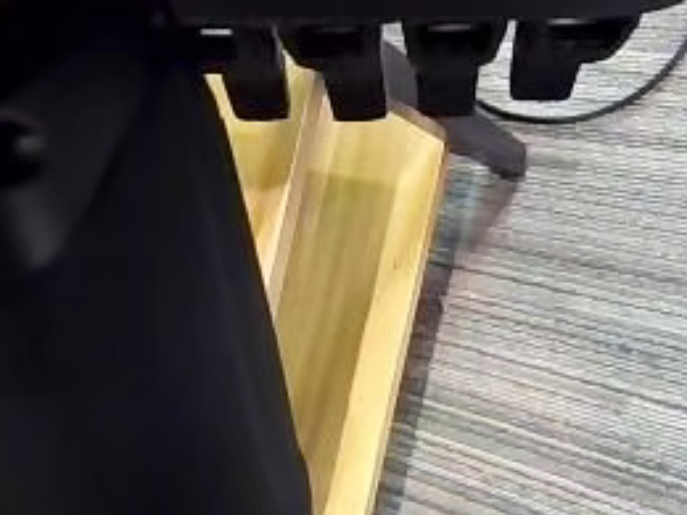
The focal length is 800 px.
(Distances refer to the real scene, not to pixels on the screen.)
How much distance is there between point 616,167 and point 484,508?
269mm

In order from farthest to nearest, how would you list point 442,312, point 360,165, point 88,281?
point 442,312
point 360,165
point 88,281

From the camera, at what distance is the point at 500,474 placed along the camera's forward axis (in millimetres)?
590

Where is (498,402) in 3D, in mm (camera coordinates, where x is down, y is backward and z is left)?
(108, -595, -116)

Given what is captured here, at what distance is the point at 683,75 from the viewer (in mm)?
543

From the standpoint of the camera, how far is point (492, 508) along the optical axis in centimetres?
59.1

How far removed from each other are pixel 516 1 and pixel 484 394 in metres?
0.556

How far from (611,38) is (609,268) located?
495mm

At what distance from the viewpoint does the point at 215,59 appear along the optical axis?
88 millimetres

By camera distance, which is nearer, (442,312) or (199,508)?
(199,508)

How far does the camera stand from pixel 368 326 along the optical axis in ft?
1.755

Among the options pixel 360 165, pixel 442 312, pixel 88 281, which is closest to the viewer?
pixel 88 281

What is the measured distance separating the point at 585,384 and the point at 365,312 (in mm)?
169

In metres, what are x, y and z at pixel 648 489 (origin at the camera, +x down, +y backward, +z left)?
(0.157, -0.541, -0.208)

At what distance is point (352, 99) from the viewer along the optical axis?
0.111m

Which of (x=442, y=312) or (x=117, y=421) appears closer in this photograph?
(x=117, y=421)

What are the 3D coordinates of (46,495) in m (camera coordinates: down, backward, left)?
(0.015, -0.053, 0.019)

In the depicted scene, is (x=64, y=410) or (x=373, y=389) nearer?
(x=64, y=410)

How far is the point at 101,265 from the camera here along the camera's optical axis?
0.172 ft

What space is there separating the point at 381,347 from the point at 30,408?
489 mm

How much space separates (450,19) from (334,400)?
0.483 metres

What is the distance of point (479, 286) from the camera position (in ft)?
1.988

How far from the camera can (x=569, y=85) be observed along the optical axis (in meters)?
0.111
